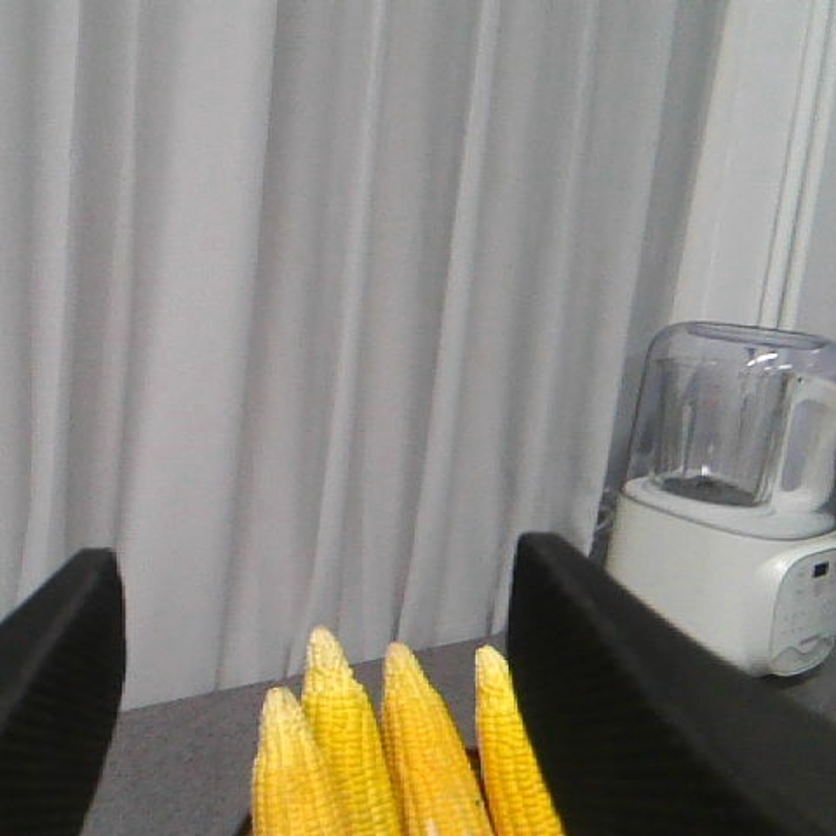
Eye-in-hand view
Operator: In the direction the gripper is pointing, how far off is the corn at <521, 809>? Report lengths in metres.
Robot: 0.230
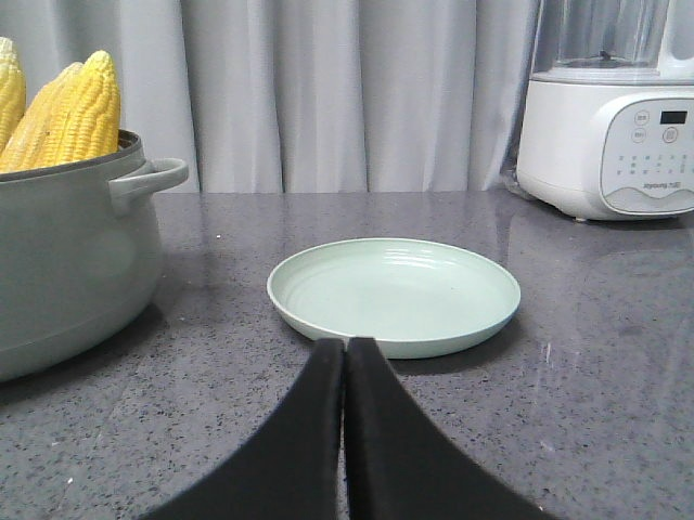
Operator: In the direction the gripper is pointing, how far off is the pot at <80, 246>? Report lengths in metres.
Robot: 0.211
